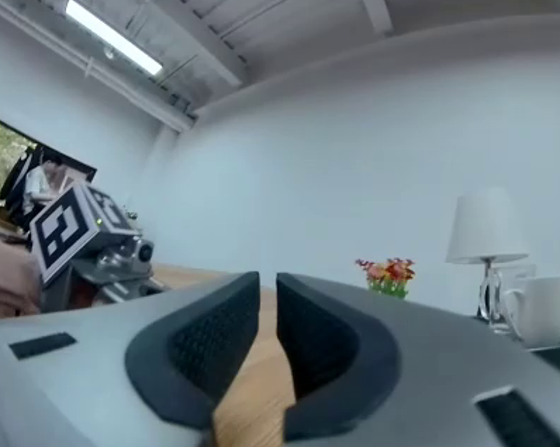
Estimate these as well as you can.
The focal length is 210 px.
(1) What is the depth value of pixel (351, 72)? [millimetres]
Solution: It's about 1420 mm away.
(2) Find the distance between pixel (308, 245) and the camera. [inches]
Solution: It's 55.0 in away.
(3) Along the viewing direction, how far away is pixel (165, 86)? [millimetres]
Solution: It's about 2586 mm away.
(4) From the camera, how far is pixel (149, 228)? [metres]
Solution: That's 2.618 m.
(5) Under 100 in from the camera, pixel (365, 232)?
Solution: yes
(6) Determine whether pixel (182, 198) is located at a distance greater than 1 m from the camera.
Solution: yes
